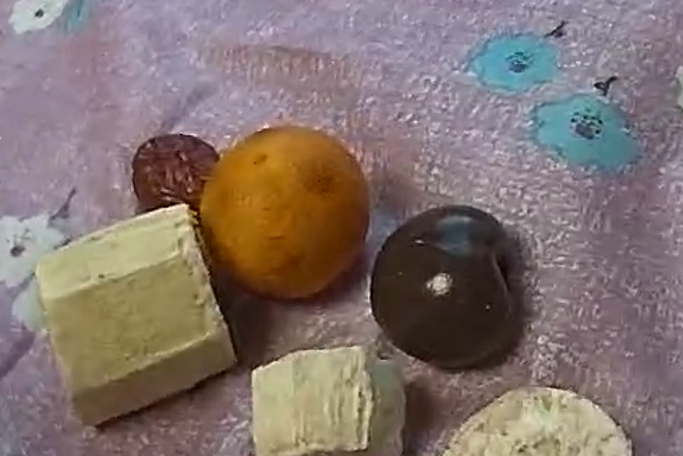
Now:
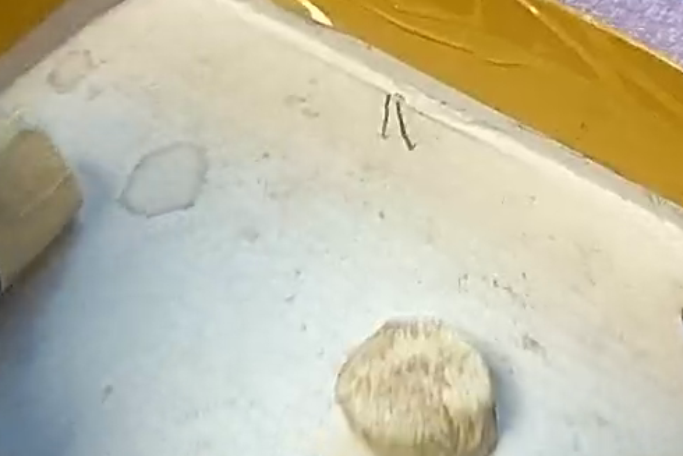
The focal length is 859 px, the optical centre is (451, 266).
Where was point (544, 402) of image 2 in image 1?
out of view
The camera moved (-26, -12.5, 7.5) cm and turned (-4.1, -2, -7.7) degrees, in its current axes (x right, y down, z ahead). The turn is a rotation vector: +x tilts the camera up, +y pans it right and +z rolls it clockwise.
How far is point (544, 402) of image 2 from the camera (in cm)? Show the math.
Match in image 1: out of view, so can't triangulate
Depth by eye ≈ 16.8 cm
